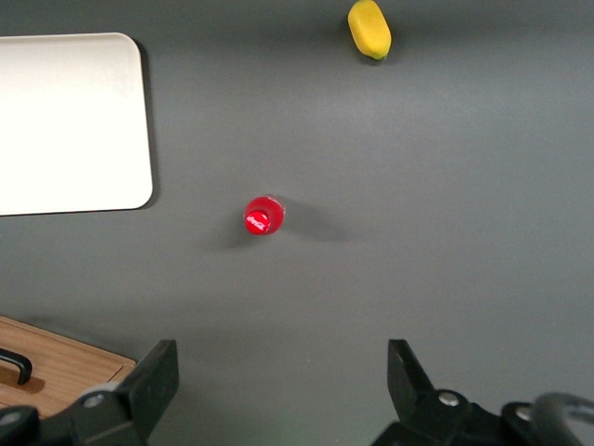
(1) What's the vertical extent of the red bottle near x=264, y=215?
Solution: Approximately 17.3 cm.
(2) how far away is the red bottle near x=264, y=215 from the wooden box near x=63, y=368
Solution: Approximately 40.6 cm.
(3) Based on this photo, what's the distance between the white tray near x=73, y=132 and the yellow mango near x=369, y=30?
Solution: Approximately 47.2 cm.
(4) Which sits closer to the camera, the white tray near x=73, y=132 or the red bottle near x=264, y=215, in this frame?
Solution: The red bottle.
